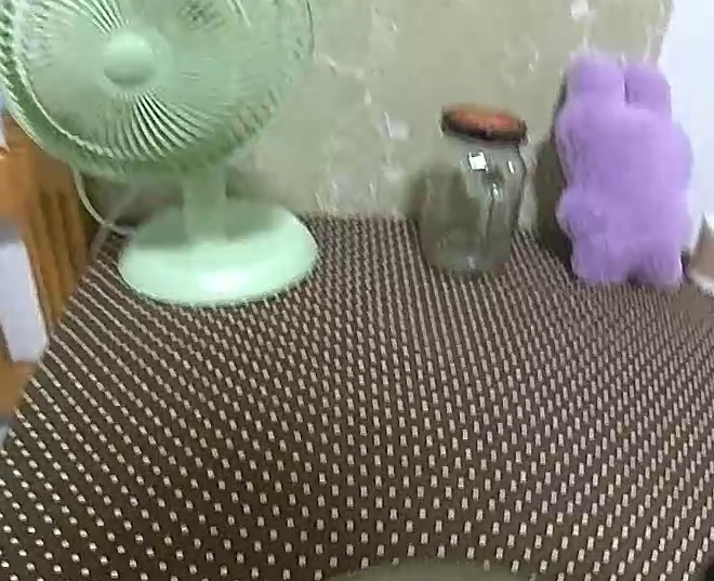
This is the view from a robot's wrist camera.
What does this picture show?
A pale green fan, a clear glass jar with a reddish lid and a fuzzy purple toy-like object stand along the back of a covered table against a wall.
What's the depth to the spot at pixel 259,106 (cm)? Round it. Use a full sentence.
The distance between the camera and the spot at pixel 259,106 comes out to 42 cm.
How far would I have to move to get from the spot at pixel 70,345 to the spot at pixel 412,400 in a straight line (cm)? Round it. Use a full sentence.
The distance separating the spot at pixel 70,345 and the spot at pixel 412,400 is roughly 26 cm.
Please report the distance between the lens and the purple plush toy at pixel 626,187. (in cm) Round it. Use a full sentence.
From the look of it, the purple plush toy at pixel 626,187 is 57 cm from the camera.
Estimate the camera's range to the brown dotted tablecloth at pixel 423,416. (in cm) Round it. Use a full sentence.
The camera sees the brown dotted tablecloth at pixel 423,416 at a depth of 42 cm.
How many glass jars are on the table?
One jar
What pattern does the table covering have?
It has rows of small light dashes on a dark brown background.
